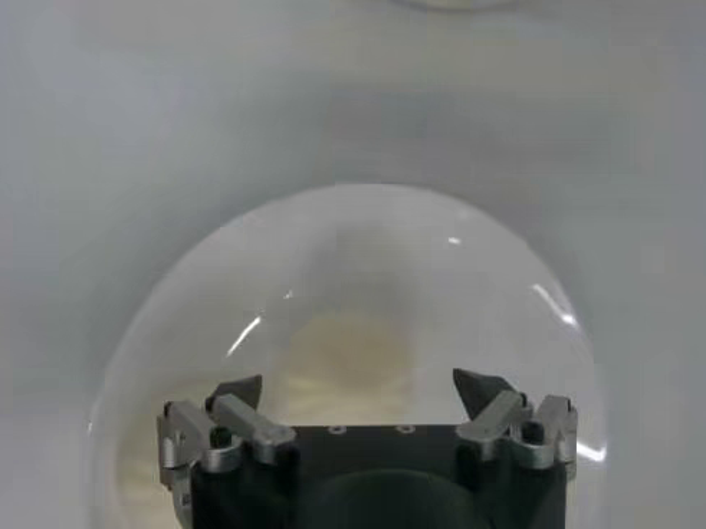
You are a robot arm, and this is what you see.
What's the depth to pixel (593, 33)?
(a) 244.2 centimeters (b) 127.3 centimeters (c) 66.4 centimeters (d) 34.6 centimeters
(d) 34.6 centimeters

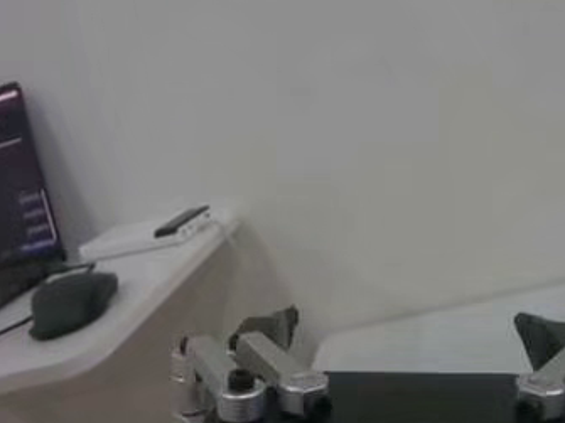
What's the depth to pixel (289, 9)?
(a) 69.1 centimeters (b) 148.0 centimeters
(a) 69.1 centimeters

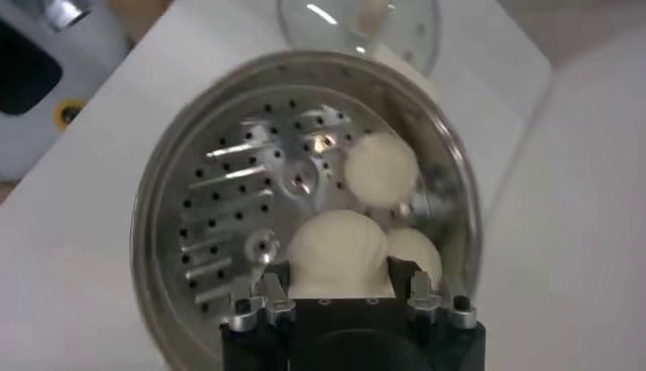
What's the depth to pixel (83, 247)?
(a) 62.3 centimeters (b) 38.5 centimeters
(b) 38.5 centimeters

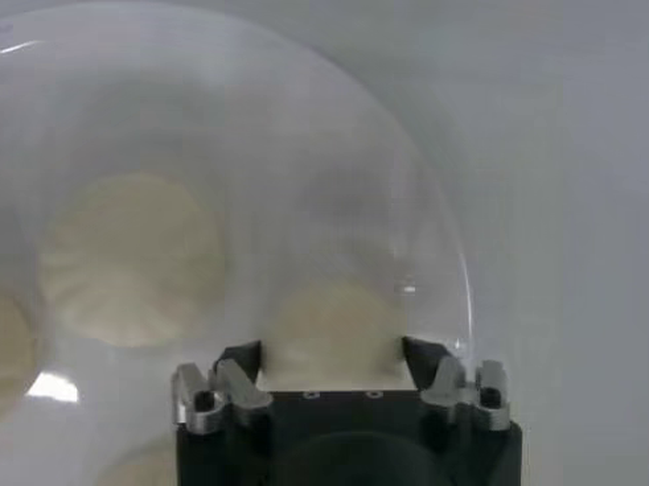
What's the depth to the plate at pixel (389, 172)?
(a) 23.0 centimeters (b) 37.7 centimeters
(a) 23.0 centimeters

